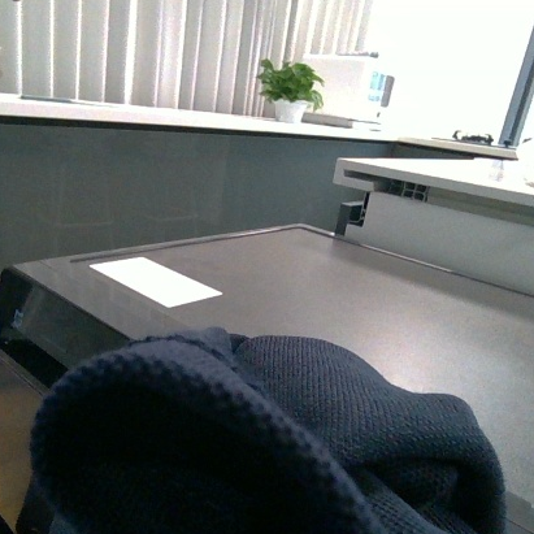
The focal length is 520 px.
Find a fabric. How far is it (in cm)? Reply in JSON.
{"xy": [308, 446], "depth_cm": 6.6}
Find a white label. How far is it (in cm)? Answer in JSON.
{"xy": [140, 274], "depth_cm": 53.6}
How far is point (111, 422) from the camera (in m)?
0.07
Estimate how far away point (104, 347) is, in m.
0.42
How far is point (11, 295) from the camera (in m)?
0.49
